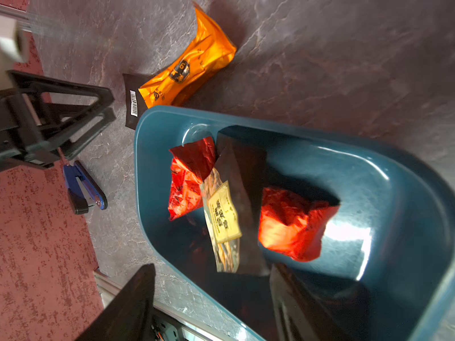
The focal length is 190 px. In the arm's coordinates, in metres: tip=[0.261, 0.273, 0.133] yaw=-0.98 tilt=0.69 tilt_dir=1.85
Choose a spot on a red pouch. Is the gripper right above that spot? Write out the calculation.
Red pouch: at (294, 219)
Going straight down, the gripper lands at: (271, 214)
Gap right in the picture ~ 0.016 m
Gap up in the picture ~ -0.003 m
Picture right, in the arm's axes = (cos(yaw), sin(yaw)) = (cos(-0.98), sin(-0.98)) = (0.557, -0.830)
Picture up, in the arm's axes = (-sin(yaw), cos(yaw)) = (0.830, 0.557)
Move = gap right * picture right + gap up * picture up = 0.016 * (0.557, -0.830) + (-0.003) * (0.830, 0.557) = (0.006, -0.015) m
Target = tip + move = (0.261, 0.273) + (0.006, -0.015) = (0.267, 0.258) m
Length of the move = sqrt(0.006**2 + (-0.015)**2) = 0.016 m
Lined up (within 0.02 m)? 0.016 < 0.02, so yes
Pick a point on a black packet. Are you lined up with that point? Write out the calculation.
Black packet: at (135, 81)
Going straight down, the gripper lands at: (271, 214)
Gap right in the picture ~ -0.237 m
Gap up in the picture ~ 0.115 m
Picture right, in the arm's axes = (cos(yaw), sin(yaw)) = (cos(-0.98), sin(-0.98)) = (0.557, -0.830)
Picture up, in the arm's axes = (-sin(yaw), cos(yaw)) = (0.830, 0.557)
Move = gap right * picture right + gap up * picture up = -0.237 * (0.557, -0.830) + 0.115 * (0.830, 0.557) = (-0.037, 0.261) m
Target = tip + move = (0.261, 0.273) + (-0.037, 0.261) = (0.224, 0.534) m
Length of the move = sqrt((-0.037)**2 + 0.261**2) = 0.264 m
Lined up (within 0.02 m)? 0.264 >= 0.02, so no
